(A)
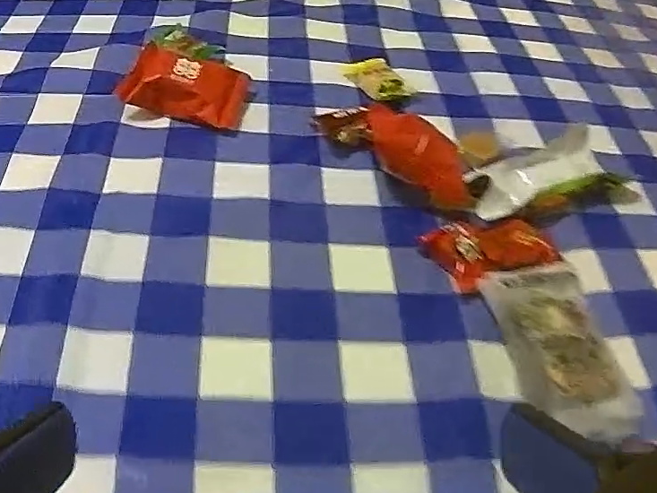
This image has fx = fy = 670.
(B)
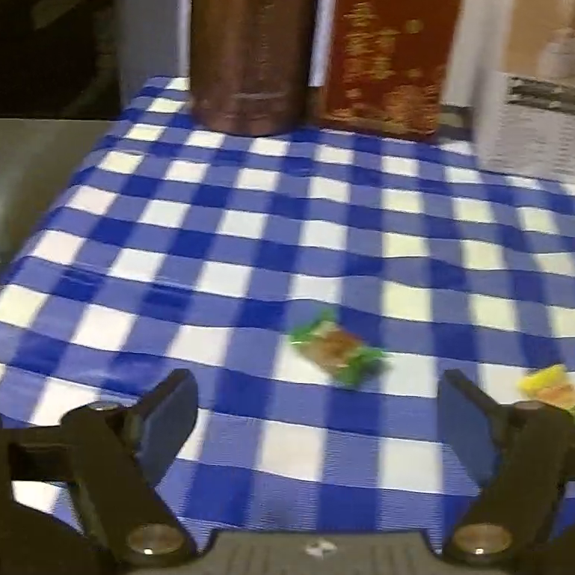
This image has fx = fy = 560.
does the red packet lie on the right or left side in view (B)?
right
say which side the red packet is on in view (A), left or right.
left
